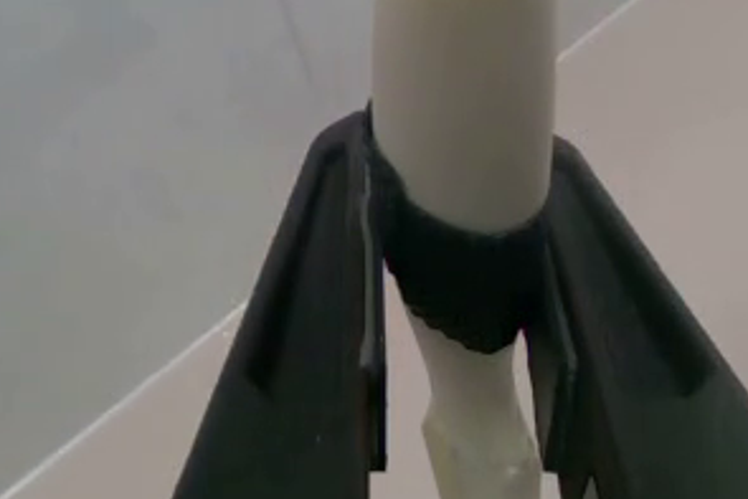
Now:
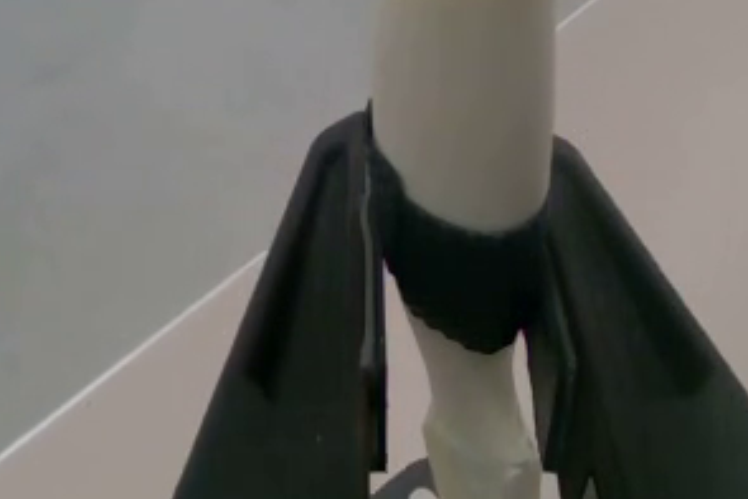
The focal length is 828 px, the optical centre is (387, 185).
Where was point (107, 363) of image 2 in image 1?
out of view
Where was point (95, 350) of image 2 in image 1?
out of view
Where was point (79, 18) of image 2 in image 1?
out of view
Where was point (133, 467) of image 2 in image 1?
out of view
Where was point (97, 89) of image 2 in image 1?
out of view
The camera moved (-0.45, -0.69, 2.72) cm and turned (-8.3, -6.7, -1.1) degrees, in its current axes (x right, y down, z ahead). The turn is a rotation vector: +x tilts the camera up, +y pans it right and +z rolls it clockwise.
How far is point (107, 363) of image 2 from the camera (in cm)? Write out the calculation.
Match in image 1: out of view, so can't triangulate
Depth by eye ≈ 65.6 cm
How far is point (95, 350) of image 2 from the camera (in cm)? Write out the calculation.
Match in image 1: out of view, so can't triangulate
Depth by eye ≈ 64.6 cm
